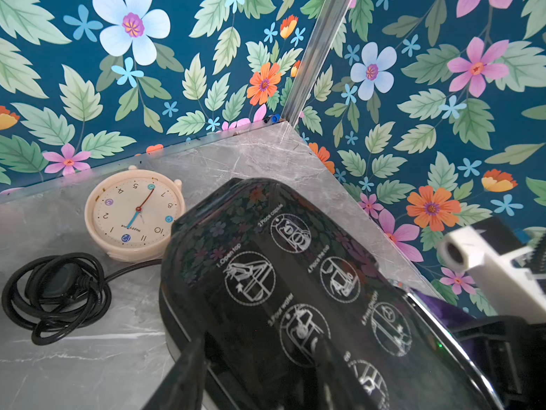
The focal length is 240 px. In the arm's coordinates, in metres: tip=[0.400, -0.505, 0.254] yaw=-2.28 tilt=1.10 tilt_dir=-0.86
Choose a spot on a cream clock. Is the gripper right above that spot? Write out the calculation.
Cream clock: at (134, 215)
Going straight down, the gripper lands at: (263, 345)
Offset right in the picture ~ -0.125 m
Offset up in the picture ~ 0.167 m
Picture right, in the arm's axes = (cos(yaw), sin(yaw)) = (cos(-2.28), sin(-2.28)) = (-0.651, -0.759)
Picture up, in the arm's axes = (-sin(yaw), cos(yaw)) = (0.759, -0.651)
Move = offset right * picture right + offset up * picture up = -0.125 * (-0.651, -0.759) + 0.167 * (0.759, -0.651) = (0.208, -0.014) m
Target = tip + move = (0.400, -0.505) + (0.208, -0.014) = (0.608, -0.519) m
Length of the move = sqrt(0.208**2 + (-0.014)**2) = 0.208 m
Lined up (within 0.02 m)? 0.208 >= 0.02, so no
